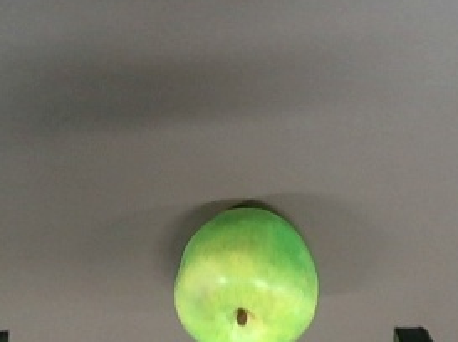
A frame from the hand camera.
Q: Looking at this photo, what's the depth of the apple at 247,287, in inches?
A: 13.5 inches.
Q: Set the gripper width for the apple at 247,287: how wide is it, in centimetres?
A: 8.2 centimetres.
